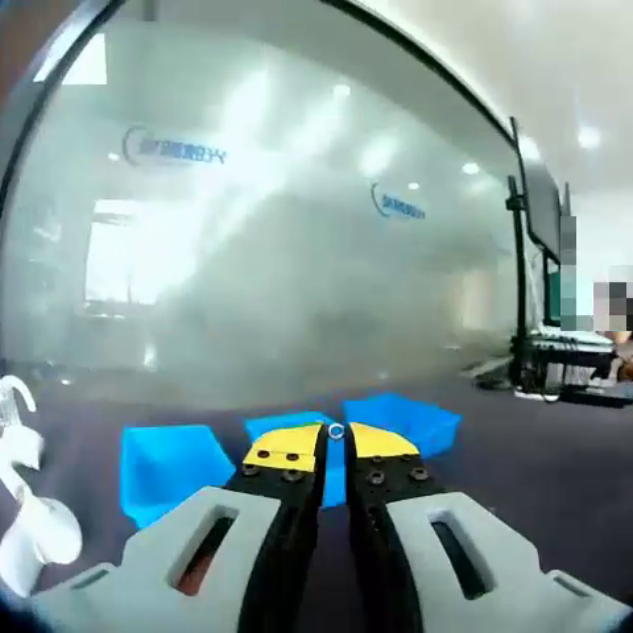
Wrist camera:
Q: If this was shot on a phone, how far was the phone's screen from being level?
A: 88 deg
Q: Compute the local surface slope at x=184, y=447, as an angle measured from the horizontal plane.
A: 67 deg
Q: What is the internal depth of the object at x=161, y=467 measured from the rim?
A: 48 mm
